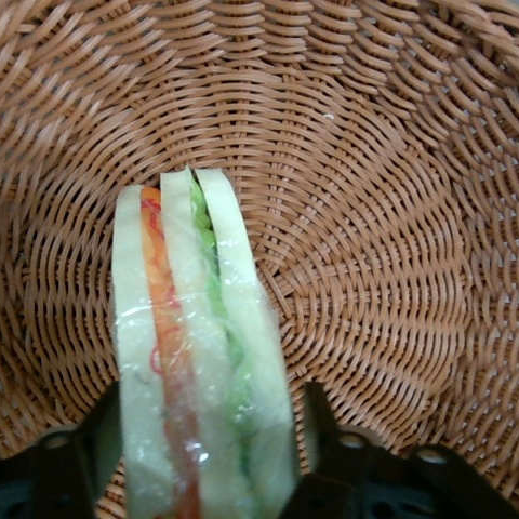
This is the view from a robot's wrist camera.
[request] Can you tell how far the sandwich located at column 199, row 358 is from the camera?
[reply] 5.0 inches
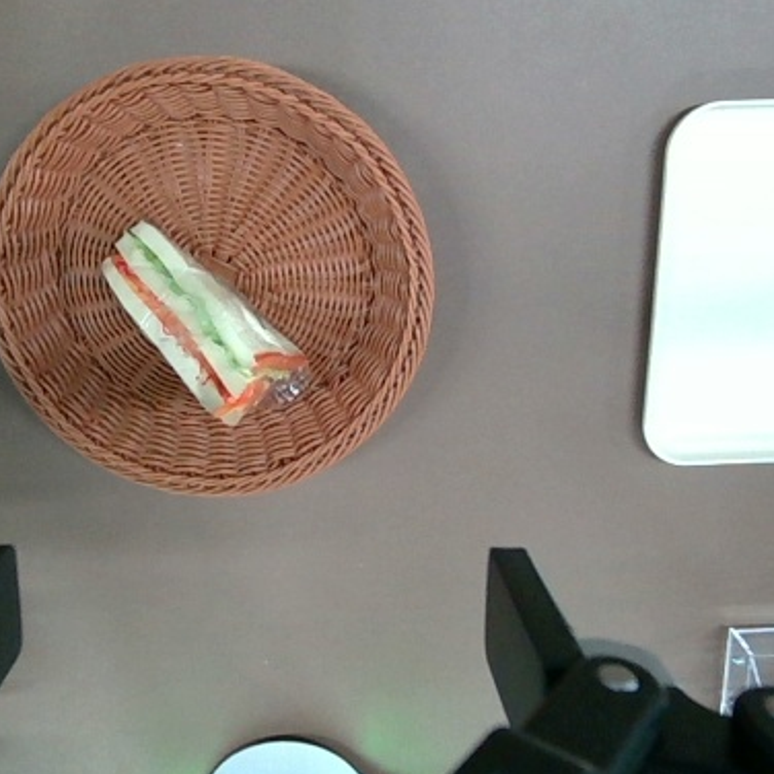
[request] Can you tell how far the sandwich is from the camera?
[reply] 18.8 inches
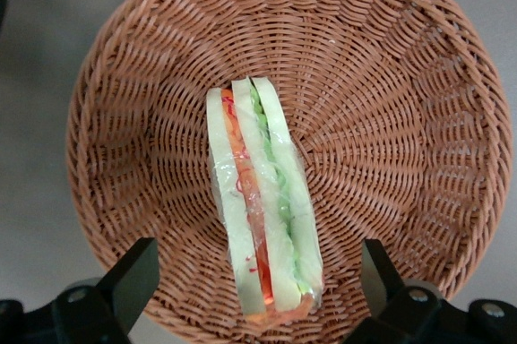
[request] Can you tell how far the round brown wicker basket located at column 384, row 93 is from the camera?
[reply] 10.2 inches
